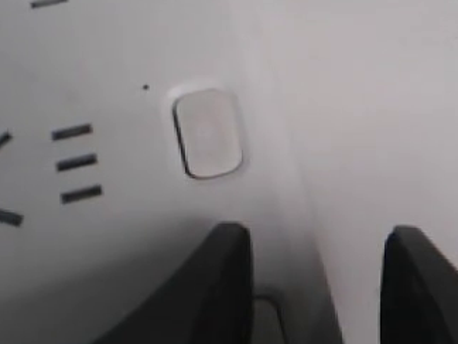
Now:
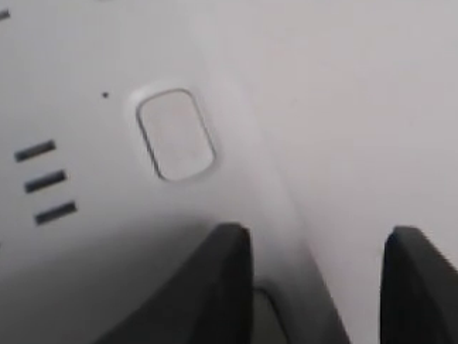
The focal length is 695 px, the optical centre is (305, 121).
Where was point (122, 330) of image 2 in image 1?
on the gripper
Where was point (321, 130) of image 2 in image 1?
hidden
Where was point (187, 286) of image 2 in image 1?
on the gripper
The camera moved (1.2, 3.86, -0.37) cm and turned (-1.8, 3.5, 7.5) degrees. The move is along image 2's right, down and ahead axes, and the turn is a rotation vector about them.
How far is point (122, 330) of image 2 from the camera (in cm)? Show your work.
Match in image 1: it moves with the camera, so can't triangulate
Estimated depth ≈ 8.2 cm
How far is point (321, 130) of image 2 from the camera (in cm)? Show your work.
Match in image 1: hidden, so can't triangulate
Estimated depth ≈ 15.6 cm
